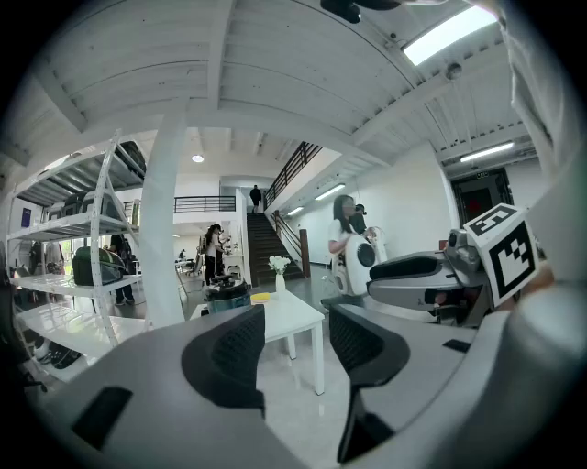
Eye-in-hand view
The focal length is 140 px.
[INFO] range offset pixel [390, 223] behind the table located at [286, 313]: 1.88 metres
[INFO] pixel [171, 273] depth: 0.97 metres
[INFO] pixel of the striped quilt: Can't see any striped quilt
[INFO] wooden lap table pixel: Not in the image
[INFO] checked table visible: No
